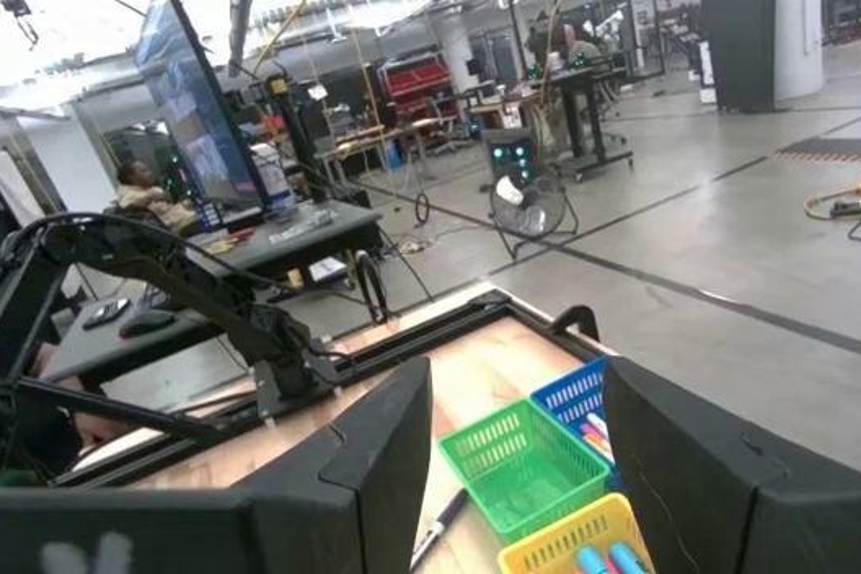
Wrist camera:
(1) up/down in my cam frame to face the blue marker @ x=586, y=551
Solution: down
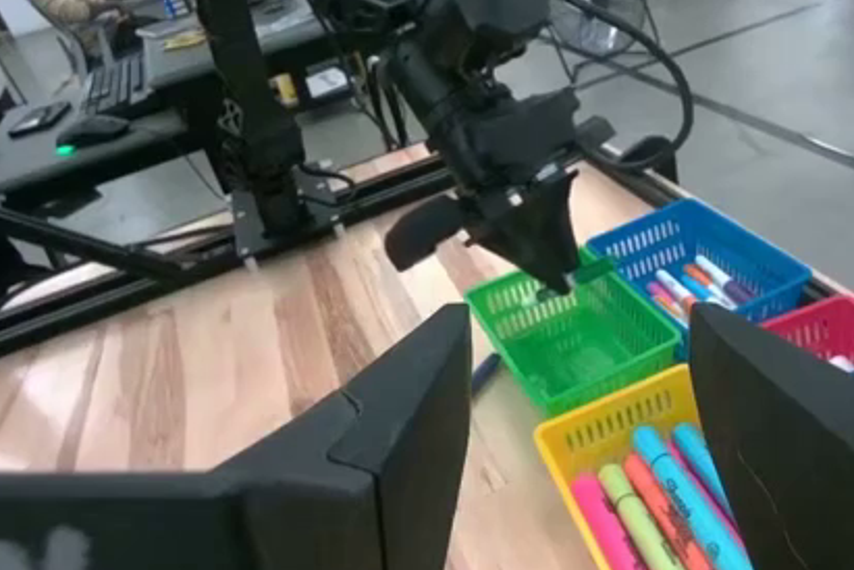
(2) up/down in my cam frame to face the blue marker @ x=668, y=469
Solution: down
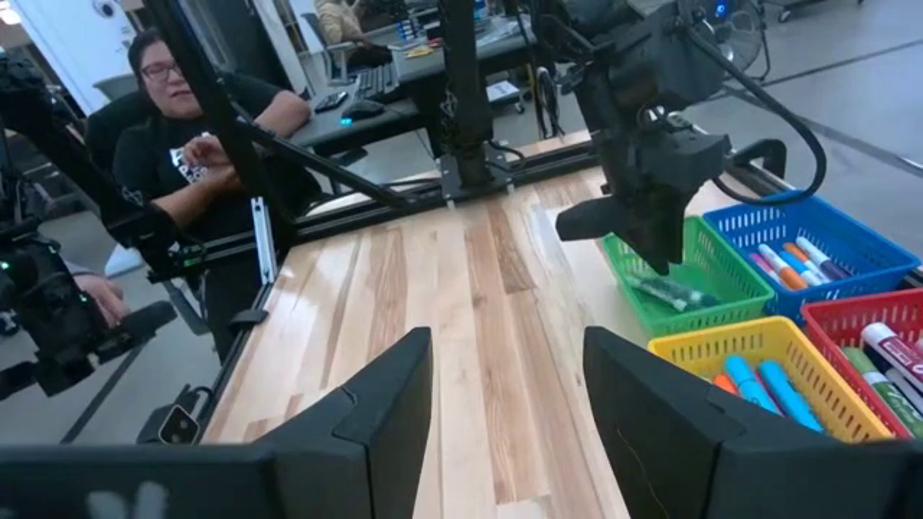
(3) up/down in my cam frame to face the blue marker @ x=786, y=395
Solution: down
